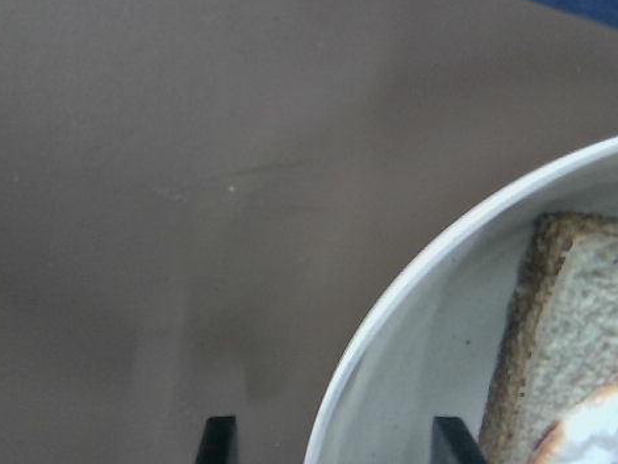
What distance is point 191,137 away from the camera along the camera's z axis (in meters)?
0.147

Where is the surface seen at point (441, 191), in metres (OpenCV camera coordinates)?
(0.035, -0.011, 0.162)

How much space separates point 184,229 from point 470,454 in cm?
8.6

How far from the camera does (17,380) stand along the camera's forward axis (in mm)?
161

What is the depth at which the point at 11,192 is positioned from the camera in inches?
5.68

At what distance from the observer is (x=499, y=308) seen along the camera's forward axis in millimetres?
171

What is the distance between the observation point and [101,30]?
0.136 m

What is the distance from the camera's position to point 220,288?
16.2cm

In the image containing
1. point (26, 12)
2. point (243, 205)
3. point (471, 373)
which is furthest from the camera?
point (471, 373)

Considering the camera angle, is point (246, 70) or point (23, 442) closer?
point (246, 70)

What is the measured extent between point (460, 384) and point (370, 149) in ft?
0.247

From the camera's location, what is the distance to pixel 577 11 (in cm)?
15.3

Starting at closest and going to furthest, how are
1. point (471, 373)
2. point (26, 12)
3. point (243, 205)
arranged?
1. point (26, 12)
2. point (243, 205)
3. point (471, 373)

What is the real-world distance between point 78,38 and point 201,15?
0.093 ft

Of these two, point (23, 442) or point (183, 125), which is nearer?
point (183, 125)

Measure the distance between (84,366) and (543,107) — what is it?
13.9 centimetres

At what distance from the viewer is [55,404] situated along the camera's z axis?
0.541 feet

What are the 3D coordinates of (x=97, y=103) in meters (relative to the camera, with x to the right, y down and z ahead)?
(-0.049, -0.030, 0.141)

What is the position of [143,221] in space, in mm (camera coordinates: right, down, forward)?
(-42, -3, 152)

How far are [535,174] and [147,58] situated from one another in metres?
0.099

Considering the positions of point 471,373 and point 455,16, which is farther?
point 471,373

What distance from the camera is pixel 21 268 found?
15.1 cm

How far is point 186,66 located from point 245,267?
53 millimetres
